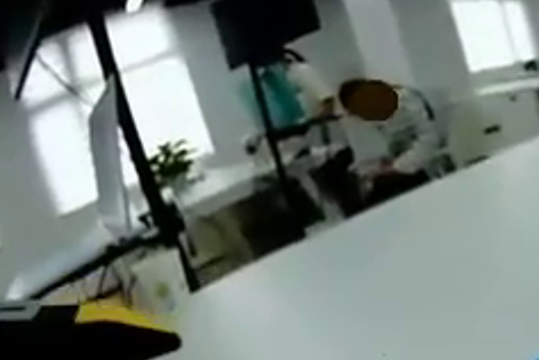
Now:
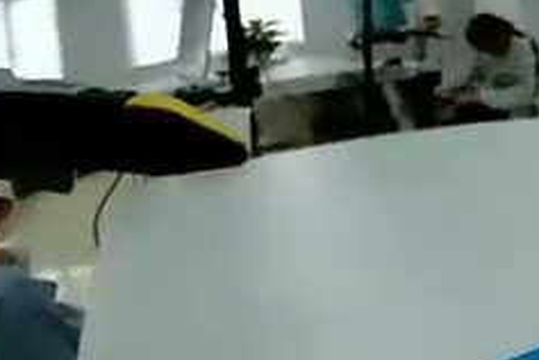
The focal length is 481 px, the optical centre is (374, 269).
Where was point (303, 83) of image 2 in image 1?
[224, 196]
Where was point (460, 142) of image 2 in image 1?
[373, 227]
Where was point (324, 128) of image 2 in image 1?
[255, 233]
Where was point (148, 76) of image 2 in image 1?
[77, 226]
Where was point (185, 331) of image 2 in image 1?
out of view
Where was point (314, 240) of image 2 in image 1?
out of view
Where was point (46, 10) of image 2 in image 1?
out of view
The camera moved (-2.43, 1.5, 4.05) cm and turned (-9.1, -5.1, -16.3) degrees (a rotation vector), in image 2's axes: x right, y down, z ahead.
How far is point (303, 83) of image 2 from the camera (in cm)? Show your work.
In image 1: (224, 196)
Lens distortion: too large to triangulate
Depth ≈ 191.6 cm
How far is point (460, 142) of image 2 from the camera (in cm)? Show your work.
In image 1: (373, 227)
Lens distortion: small
With the camera's turn undone = (373, 227) rotated by (9.1, 5.1, 16.3) degrees = (439, 157)
Parallax in x = 439 - 460 = -21 px
Pixels from centre = 439 - 374 = 65 px
Depth = (focal length * move right - pixels from centre * move ahead) / parallax = (481 * (-2.43) - 65 * 4.05) / (-21) = (-1168.83 - 263.25) / (-21) = -1432.08 / (-21) = 68.2 cm
